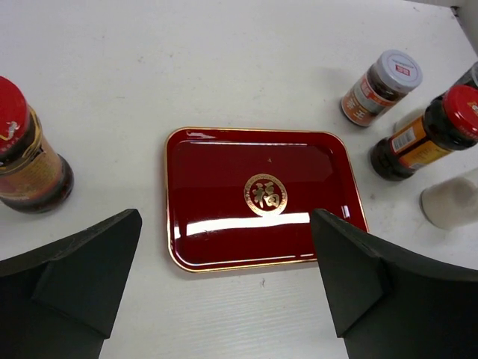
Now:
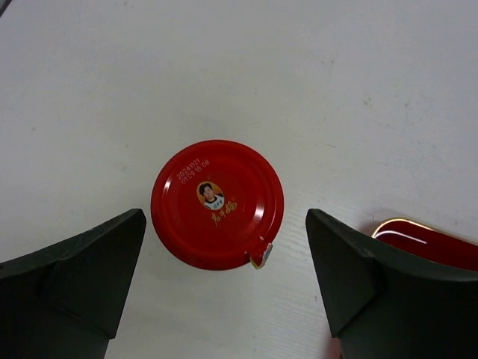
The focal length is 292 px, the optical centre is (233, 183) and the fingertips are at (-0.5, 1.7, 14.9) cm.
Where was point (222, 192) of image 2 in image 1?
out of view
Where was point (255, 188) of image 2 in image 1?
out of view
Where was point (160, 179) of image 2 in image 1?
out of view
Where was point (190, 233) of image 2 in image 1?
out of view
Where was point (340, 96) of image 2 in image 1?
[117, 60]
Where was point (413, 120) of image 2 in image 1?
[179, 65]
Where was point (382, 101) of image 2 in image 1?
[152, 57]
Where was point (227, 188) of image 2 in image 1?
out of view
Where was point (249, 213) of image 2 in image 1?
out of view
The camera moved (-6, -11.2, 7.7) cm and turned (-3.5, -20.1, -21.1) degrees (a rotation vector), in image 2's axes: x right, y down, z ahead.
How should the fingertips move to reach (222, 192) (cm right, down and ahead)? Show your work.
Match in image 1: out of view, so can't triangulate
Estimated depth ≈ 14.0 cm
Right of the camera = (x - centre x) * depth / focal length = (222 - 233) * 14.0 / 292 = -0.5 cm
Down from the camera = (y - centre y) * depth / focal length = (192 - 183) * 14.0 / 292 = 0.4 cm
Offset = (right, down, depth) - fingertips = (-0.5, 0.4, 14.0) - (-0.5, 1.7, 14.9) = (0.0, -1.3, -0.9) cm
Between the fingers? maybe
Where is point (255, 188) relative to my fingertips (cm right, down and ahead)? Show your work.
Match in image 1: out of view, so can't triangulate
Estimated depth ≈ 14.1 cm
Right of the camera = (x - centre x) * depth / focal length = (255 - 233) * 14.1 / 292 = 1.1 cm
Down from the camera = (y - centre y) * depth / focal length = (188 - 183) * 14.1 / 292 = 0.2 cm
Offset = (right, down, depth) - fingertips = (1.1, 0.2, 14.1) - (-0.5, 1.7, 14.9) = (1.6, -1.5, -0.8) cm
Between the fingers? maybe
